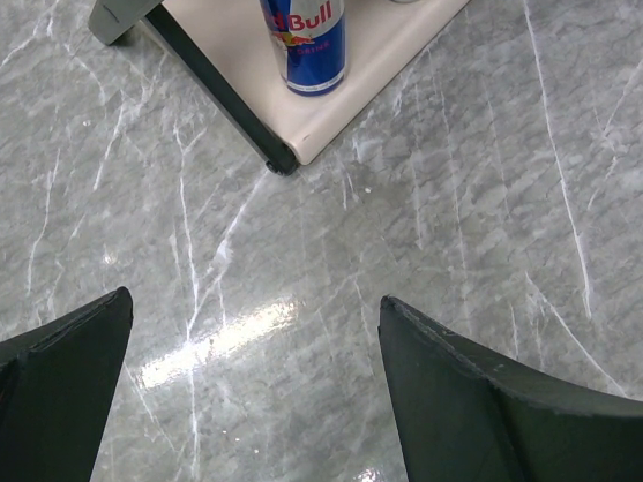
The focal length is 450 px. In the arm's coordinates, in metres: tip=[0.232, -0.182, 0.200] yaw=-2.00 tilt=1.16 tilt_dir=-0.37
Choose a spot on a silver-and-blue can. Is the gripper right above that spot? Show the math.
Silver-and-blue can: pixel (303, 5)
Going straight down, the gripper lands at: (299, 344)
Error right in the picture: about 0.013 m
Error up in the picture: about 0.182 m
Picture right, in the arm's axes = (cos(yaw), sin(yaw)) = (cos(-2.00), sin(-2.00)) = (-0.416, -0.909)
Picture up, in the arm's axes = (-sin(yaw), cos(yaw)) = (0.909, -0.416)
Move = error right * picture right + error up * picture up = 0.013 * (-0.416, -0.909) + 0.182 * (0.909, -0.416) = (0.160, -0.088) m
Goal = tip + move = (0.232, -0.182) + (0.160, -0.088) = (0.392, -0.270) m
Length of the move = sqrt(0.160^2 + (-0.088)^2) = 0.183 m
Lined up (within 0.02 m)? 0.183 >= 0.02, so no
